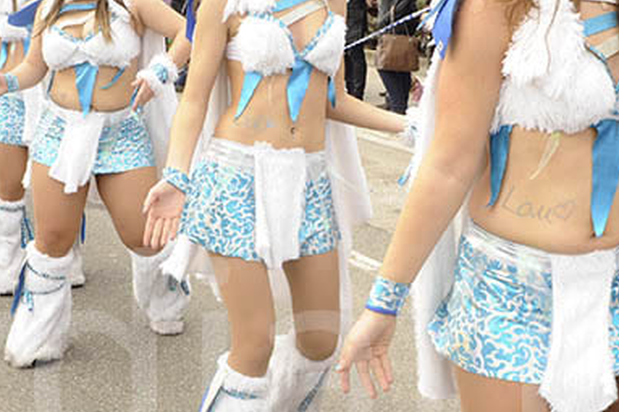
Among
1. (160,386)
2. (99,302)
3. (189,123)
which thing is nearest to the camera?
(189,123)

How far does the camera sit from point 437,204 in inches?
96.9

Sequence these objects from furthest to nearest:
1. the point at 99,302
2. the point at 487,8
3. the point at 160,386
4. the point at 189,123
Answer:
the point at 99,302, the point at 160,386, the point at 189,123, the point at 487,8

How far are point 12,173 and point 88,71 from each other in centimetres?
129

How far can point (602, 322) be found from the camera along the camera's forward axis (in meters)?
2.43

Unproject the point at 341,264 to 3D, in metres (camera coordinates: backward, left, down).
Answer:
(-4.06, -0.11, 0.20)

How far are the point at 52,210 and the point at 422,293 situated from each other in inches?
110

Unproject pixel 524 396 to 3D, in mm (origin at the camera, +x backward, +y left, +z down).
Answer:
(-2401, -443, 390)

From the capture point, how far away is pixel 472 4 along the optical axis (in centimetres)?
246

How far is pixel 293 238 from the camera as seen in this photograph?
377 centimetres

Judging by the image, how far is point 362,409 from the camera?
4797 mm

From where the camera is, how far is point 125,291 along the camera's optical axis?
661 cm

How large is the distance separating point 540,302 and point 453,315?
0.74ft

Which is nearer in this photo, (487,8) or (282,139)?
(487,8)

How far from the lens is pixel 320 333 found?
4.01 m

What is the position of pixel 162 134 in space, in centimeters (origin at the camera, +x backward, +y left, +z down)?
(-541, 69, -34)

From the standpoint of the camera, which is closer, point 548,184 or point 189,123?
point 548,184

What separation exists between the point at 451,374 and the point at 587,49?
84cm

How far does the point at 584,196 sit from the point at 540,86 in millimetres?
262

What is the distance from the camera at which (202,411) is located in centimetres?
377

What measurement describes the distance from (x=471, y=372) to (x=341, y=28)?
180cm

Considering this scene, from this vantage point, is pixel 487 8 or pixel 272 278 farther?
pixel 272 278

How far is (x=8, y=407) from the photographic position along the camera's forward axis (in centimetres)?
491
